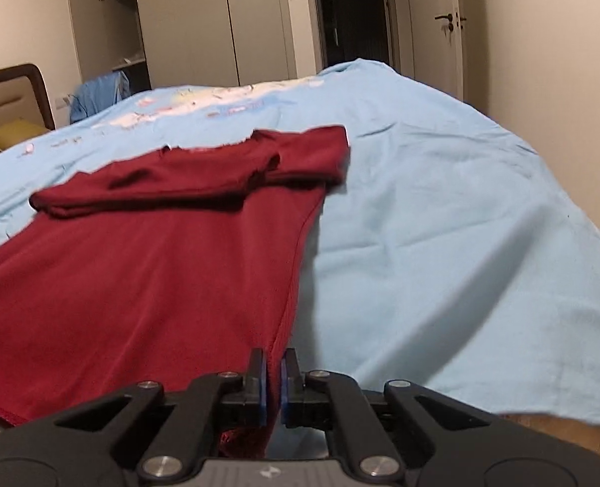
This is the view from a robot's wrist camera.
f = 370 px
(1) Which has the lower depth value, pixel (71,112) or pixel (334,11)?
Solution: pixel (71,112)
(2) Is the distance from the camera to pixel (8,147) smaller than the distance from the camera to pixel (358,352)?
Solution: Nope
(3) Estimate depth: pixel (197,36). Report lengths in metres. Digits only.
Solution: 2.8
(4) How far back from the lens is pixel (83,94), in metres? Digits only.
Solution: 2.6
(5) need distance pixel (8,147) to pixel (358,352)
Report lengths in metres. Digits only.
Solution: 2.2
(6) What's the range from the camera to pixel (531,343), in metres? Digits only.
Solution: 0.2
